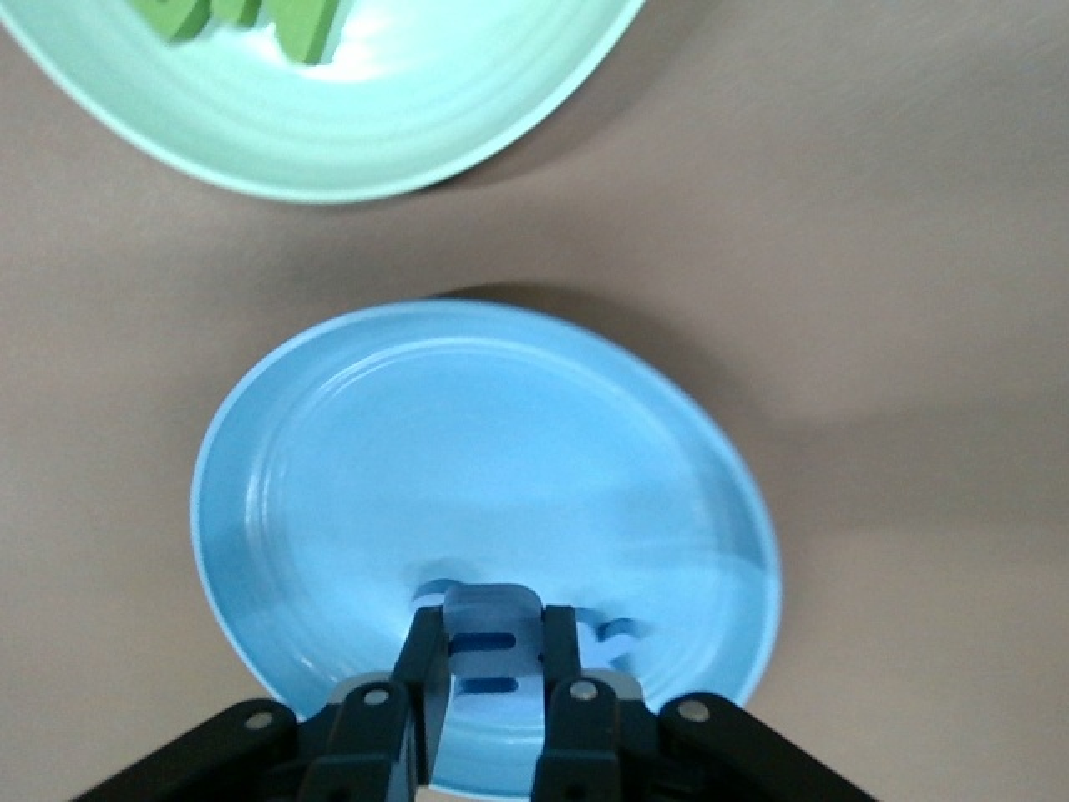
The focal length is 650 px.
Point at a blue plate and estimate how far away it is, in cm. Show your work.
Pixel: (418, 446)
Edges: (192, 512), (760, 499)
Apparent size = sqrt((760 - 192)^2 + (512 - 499)^2) = 568 px
Actual size: about 18.9 cm
Depth = focal length * actual size / apparent size = 650 * 18.9 / 568 = 21.6 cm
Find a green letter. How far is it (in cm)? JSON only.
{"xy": [169, 25], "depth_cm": 17.3}
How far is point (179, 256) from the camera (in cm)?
21.7
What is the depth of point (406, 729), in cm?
10.8
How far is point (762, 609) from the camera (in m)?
0.200
